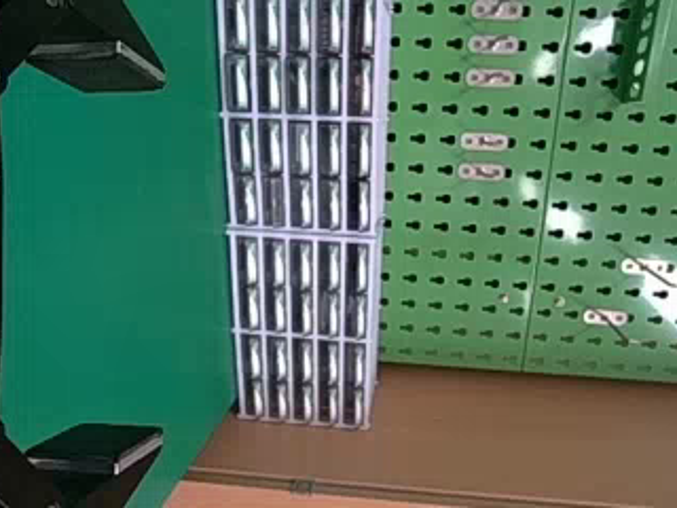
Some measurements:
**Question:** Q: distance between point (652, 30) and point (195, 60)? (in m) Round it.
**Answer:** They're about 0.63 meters apart.

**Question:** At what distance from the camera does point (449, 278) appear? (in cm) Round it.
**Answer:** About 83 centimeters from the camera.

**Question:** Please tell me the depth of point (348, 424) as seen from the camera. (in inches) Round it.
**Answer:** Point (348, 424) sits about 30 inches away.

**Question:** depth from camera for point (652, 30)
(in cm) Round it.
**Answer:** I'd estimate 60 centimeters.

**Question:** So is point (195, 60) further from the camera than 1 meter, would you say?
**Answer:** nope

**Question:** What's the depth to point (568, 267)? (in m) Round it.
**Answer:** That's 0.78 meters.

